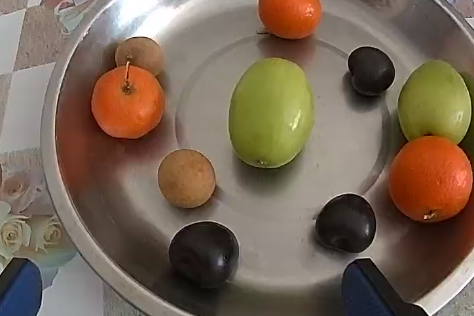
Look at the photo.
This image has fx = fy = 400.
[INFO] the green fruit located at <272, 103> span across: 4 cm
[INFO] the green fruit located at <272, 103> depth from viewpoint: 16 cm
